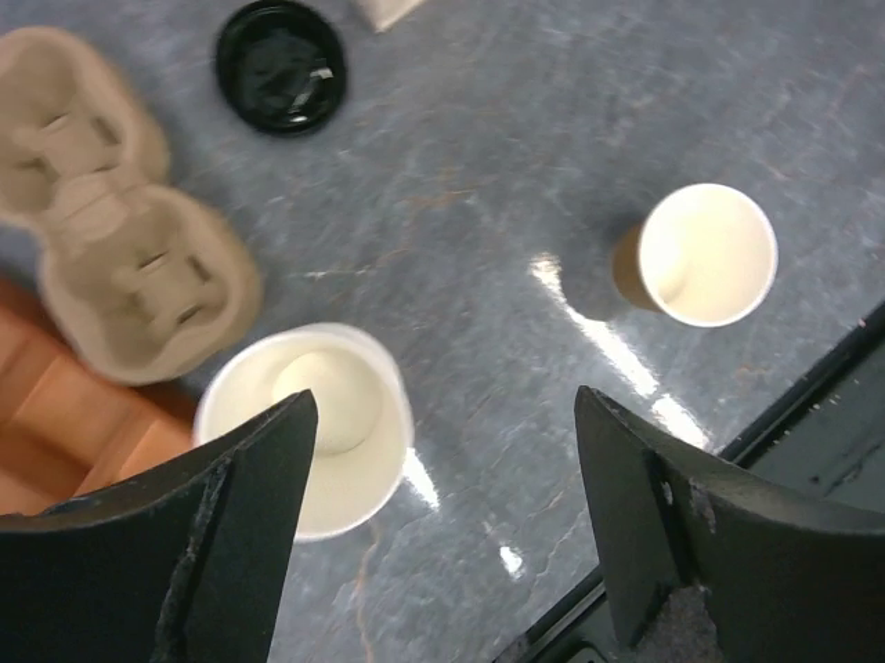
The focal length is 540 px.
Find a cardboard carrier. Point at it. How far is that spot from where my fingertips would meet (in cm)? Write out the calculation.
Where the fingertips would meet: at (444, 401), depth ≈ 14.9 cm
Cardboard carrier: at (116, 276), depth ≈ 35.2 cm
Ahead = object depth - fingertip depth = 35.2 - 14.9 = 20.3 cm
Right of the fingertips ≈ -21.7 cm
Down from the fingertips ≈ -5.6 cm
Distance = sqrt(ahead^2 + right^2 + down^2) = sqrt(20.3^2 + (-21.7)^2 + (-5.6)^2) = 30.2 cm
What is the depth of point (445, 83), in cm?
40.8
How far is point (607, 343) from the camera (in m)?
0.424
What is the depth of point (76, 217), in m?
0.320
